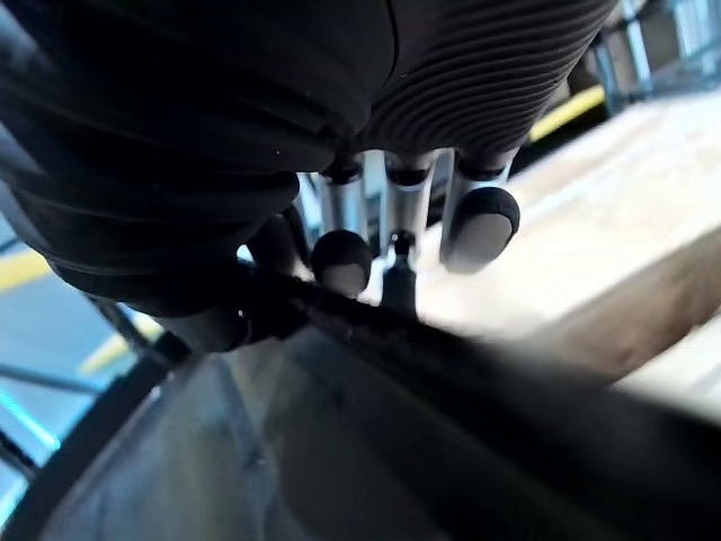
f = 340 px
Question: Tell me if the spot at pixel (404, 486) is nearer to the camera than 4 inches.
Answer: Yes.

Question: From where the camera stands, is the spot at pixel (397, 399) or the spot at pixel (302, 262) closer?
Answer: spot at pixel (397, 399)

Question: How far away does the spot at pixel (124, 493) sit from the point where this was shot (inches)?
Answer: 4.6

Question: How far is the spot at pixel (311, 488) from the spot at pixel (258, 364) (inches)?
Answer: 1.4

